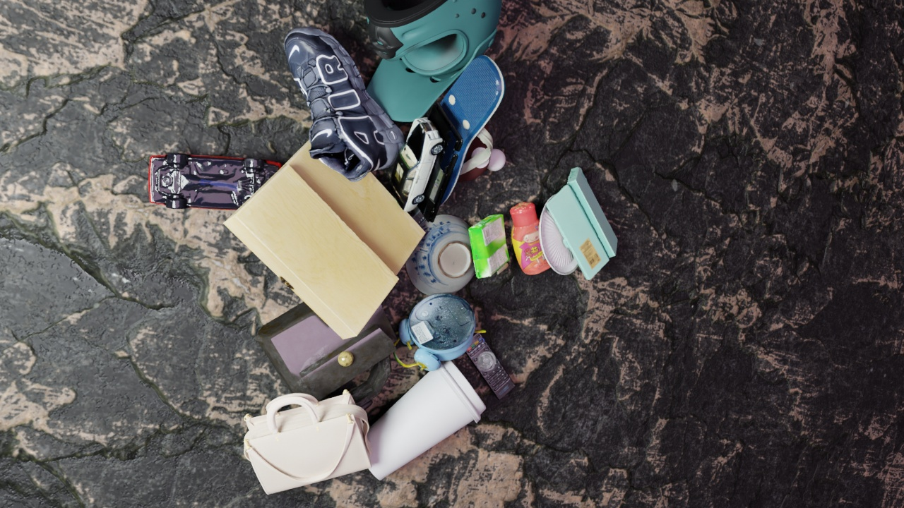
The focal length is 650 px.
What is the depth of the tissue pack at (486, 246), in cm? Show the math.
Edge pixels: (485, 217), (493, 275)
True span ≈ 10.5 cm
Span in pixels = sqrt((493 - 485)^2 + (275 - 217)^2) = 59 px
Distance from the camera = focal length * true span / span in pixels = 650 * 10.5 / 59 = 115.7 cm
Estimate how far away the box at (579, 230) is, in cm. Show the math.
Edge pixels: (575, 167), (590, 279)
True span ≈ 22.0 cm
Span in pixels = sqrt((590 - 575)^2 + (279 - 167)^2) = 113 px
Distance from the camera = focal length * true span / span in pixels = 650 * 22.0 / 113 = 126.5 cm
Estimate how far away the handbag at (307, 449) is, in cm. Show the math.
Edge pixels: (243, 442), (368, 442)
True span ≈ 19.5 cm
Span in pixels = 368 - 243 = 125 px
Distance from the camera = focal length * true span / span in pixels = 650 * 19.5 / 125 = 101.4 cm
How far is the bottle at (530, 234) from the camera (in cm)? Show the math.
Edge pixels: (519, 203), (536, 274)
True span ≈ 14.0 cm
Span in pixels = sqrt((536 - 519)^2 + (274 - 203)^2) = 73 px
Distance from the camera = focal length * true span / span in pixels = 650 * 14.0 / 73 = 124.7 cm
